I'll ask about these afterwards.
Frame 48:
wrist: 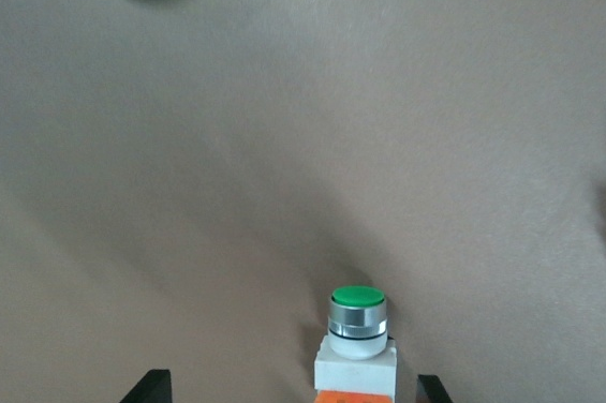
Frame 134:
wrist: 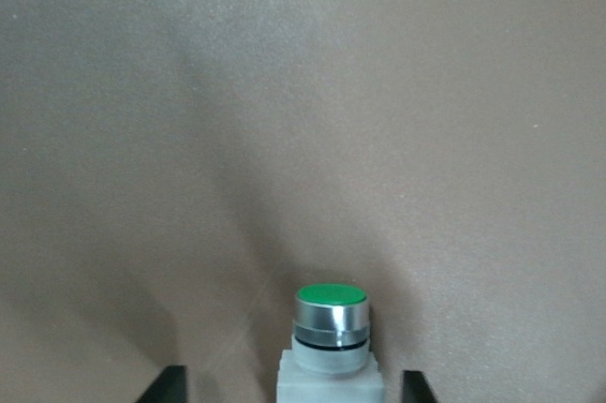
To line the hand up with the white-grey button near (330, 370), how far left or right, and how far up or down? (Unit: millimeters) right: 14 mm, up: 25 mm
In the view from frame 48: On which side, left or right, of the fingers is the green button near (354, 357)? right
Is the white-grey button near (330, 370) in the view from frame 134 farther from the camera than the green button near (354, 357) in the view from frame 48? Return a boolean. false
